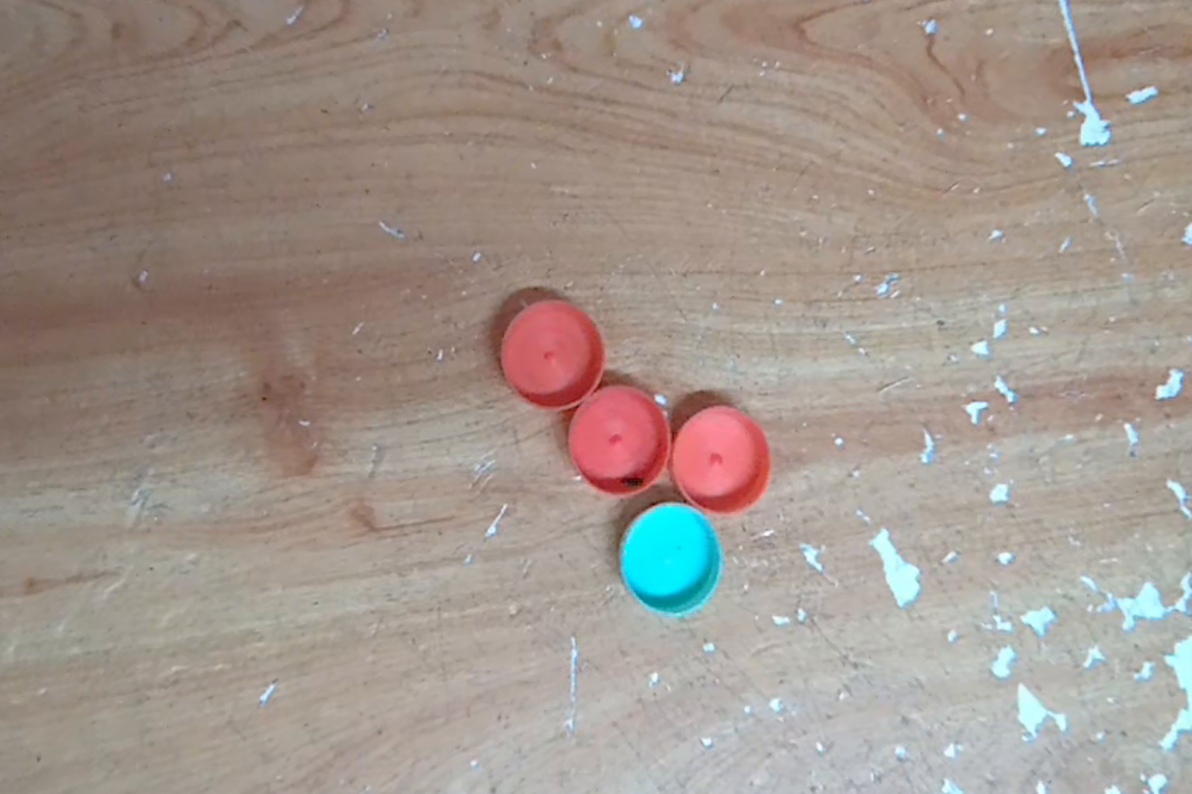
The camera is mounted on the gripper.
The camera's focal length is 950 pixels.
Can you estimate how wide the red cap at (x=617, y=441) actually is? 2.7 centimetres.
